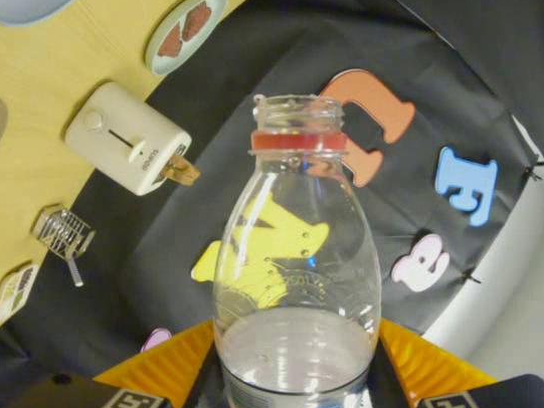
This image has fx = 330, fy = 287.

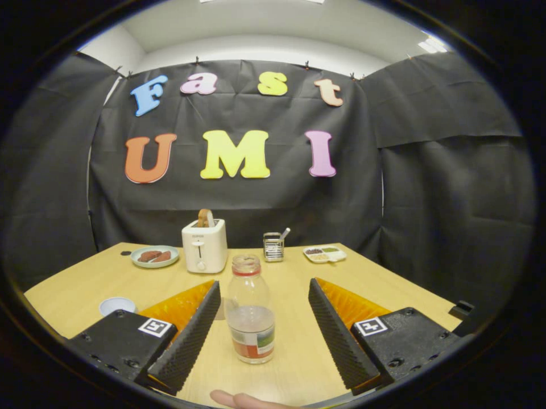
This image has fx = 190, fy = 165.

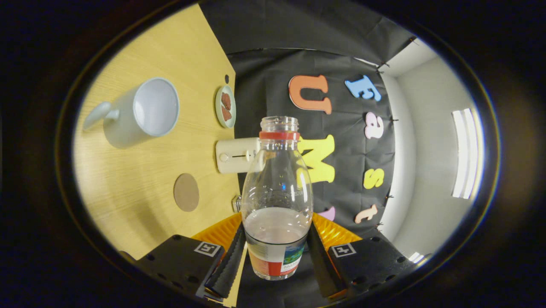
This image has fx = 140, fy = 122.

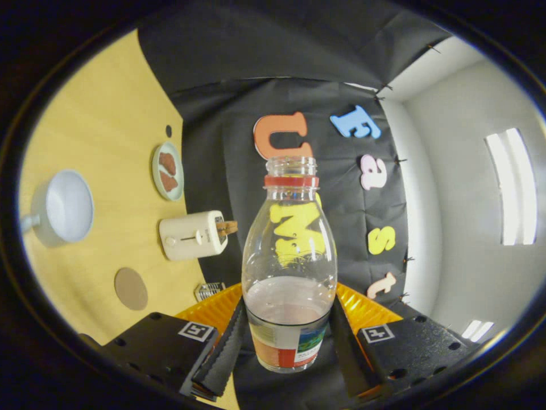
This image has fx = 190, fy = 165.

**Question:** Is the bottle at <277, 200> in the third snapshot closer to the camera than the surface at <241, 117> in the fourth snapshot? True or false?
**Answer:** True

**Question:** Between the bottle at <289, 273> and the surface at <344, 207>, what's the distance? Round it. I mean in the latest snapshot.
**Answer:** 97 centimeters

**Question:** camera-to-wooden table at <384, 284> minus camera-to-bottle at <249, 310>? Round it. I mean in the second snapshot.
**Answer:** 26 centimeters

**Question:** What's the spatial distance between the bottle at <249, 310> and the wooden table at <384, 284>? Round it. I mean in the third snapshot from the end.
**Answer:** 45 centimeters

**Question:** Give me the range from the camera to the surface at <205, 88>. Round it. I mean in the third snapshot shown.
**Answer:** 36 centimeters

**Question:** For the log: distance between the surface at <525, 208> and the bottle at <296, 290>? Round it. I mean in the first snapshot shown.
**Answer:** 192 centimeters

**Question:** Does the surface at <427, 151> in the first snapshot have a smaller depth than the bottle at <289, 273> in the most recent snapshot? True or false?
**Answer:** False

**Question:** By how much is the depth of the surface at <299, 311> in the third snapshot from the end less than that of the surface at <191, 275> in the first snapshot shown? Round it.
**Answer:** 53 centimeters

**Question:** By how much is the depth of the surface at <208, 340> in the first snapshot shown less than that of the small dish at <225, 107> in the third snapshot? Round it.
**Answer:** 41 centimeters

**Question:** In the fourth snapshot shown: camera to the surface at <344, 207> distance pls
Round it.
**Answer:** 98 centimeters

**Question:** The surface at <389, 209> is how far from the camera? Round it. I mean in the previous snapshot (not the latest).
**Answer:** 115 centimeters

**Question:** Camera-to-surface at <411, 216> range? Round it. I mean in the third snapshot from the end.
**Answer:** 83 centimeters

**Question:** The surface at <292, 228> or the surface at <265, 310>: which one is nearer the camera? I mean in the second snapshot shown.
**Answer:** The surface at <265, 310>

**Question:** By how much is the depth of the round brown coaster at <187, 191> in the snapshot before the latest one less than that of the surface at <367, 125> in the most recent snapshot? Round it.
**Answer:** 81 centimeters

